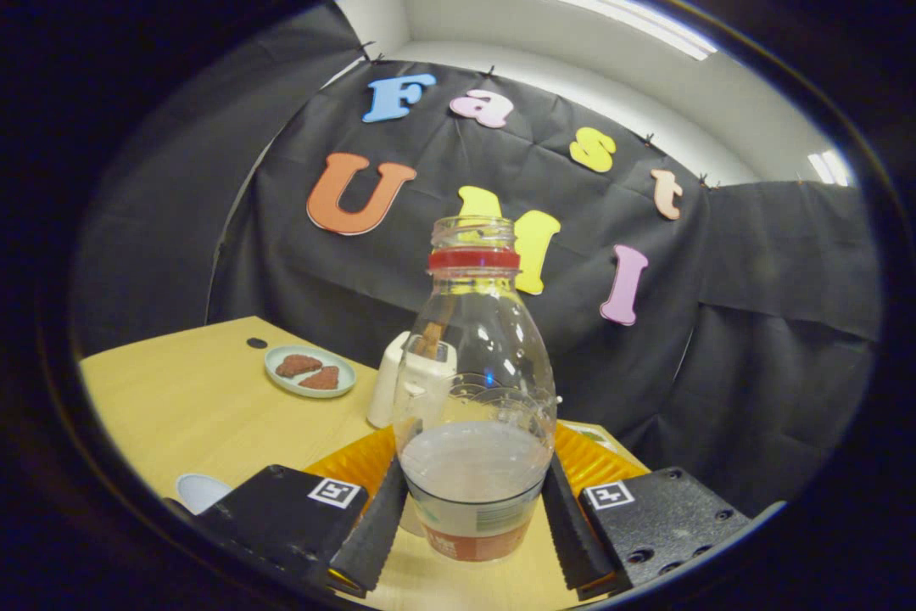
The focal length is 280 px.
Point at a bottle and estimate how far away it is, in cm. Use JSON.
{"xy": [473, 393], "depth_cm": 7.8}
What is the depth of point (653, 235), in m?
0.870
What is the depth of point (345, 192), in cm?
70.9
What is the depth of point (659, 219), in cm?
87.6
